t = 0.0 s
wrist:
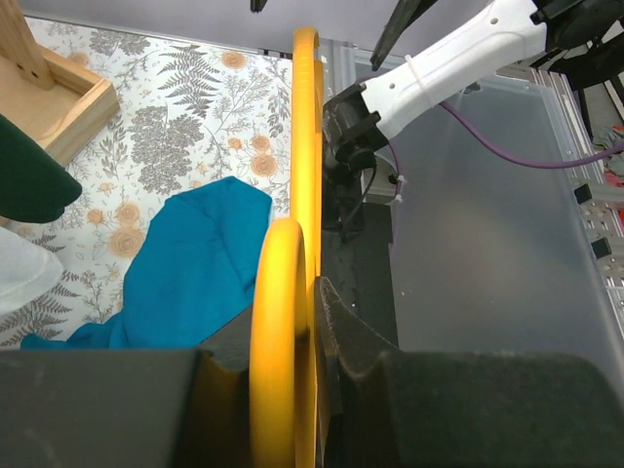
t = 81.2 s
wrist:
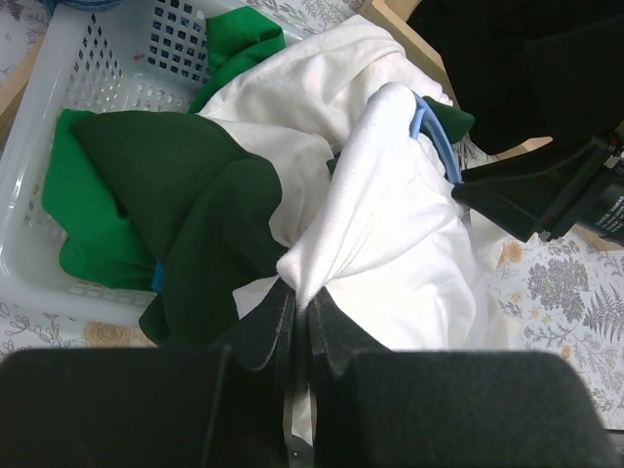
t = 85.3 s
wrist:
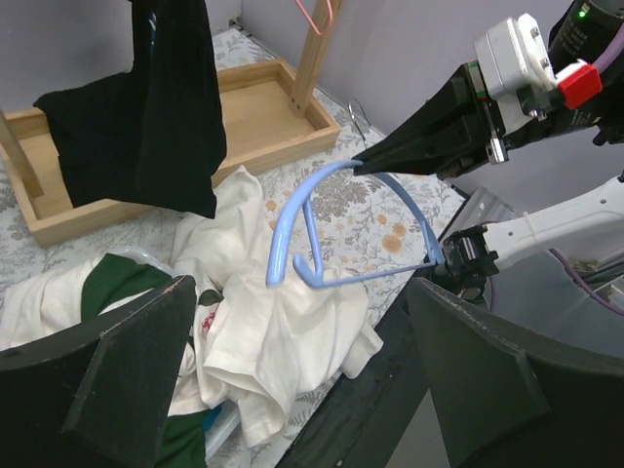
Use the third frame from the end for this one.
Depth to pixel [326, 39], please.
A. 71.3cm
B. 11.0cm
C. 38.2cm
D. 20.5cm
A

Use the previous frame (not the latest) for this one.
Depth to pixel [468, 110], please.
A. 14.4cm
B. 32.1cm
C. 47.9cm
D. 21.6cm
C

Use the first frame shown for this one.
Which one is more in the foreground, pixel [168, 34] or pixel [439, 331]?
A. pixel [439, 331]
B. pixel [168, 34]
A

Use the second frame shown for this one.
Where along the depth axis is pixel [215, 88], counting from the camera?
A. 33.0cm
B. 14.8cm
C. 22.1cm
A

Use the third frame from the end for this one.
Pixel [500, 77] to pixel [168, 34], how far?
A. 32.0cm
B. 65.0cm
B

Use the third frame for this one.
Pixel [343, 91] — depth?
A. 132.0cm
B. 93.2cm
B

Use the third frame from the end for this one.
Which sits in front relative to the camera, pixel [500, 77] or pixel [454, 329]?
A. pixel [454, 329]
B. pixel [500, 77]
A

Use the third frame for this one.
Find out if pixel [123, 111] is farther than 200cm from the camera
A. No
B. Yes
A

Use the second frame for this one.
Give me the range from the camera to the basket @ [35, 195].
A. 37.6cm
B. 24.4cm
B

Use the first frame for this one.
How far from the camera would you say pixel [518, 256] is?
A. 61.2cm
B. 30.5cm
A

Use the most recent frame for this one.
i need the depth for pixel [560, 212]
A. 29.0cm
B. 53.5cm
B

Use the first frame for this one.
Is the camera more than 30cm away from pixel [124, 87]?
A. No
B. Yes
B

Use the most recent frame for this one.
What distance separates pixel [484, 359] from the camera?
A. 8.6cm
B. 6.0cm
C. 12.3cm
A

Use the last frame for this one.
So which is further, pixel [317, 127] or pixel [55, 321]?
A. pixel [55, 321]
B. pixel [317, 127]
B

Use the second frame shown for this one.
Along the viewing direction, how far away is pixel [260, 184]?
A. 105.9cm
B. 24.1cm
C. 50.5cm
B

